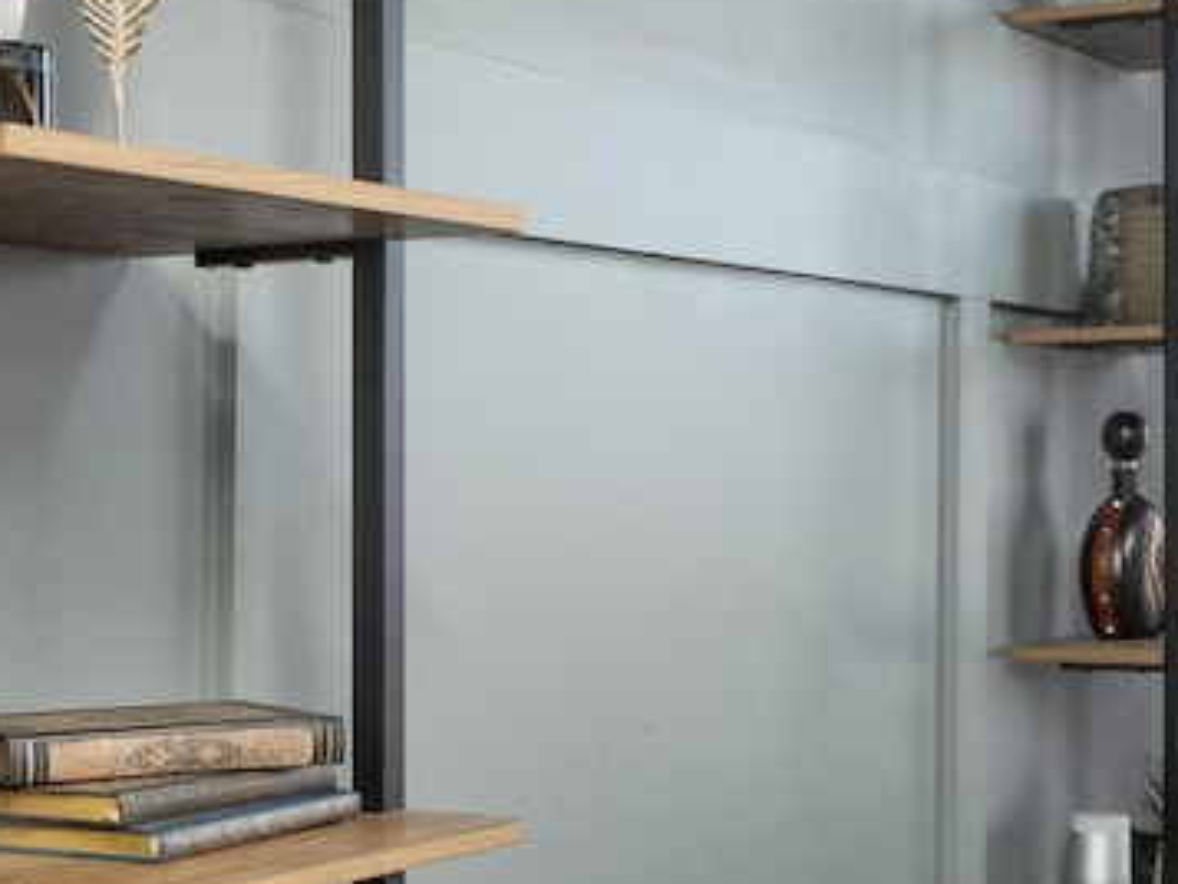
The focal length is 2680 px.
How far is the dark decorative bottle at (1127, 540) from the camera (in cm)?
342.4
